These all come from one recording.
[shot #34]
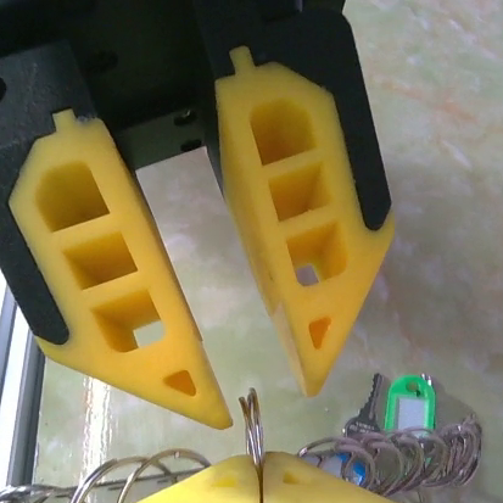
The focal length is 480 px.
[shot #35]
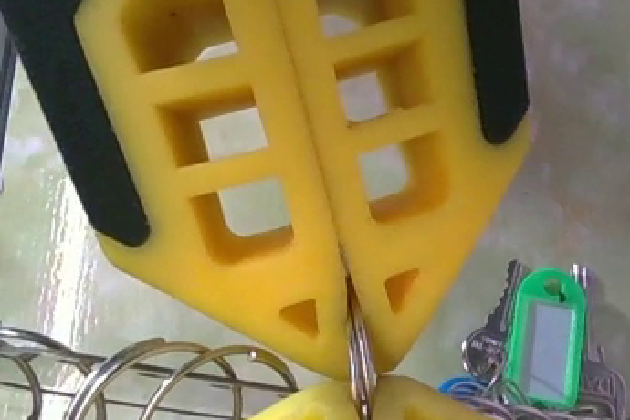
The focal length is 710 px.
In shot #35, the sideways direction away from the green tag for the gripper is left.
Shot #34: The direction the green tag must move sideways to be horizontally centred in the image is left.
